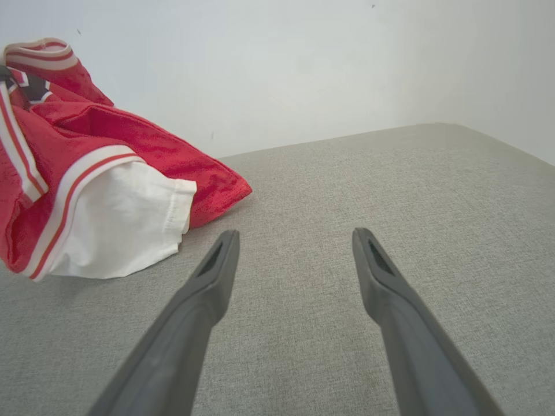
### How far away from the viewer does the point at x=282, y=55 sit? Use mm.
611 millimetres

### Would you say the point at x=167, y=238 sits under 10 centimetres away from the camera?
no

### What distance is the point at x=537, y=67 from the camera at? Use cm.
61.2 centimetres

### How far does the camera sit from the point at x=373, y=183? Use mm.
322 millimetres

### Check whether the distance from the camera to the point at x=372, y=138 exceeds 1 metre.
no

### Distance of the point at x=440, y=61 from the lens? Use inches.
24.1 inches

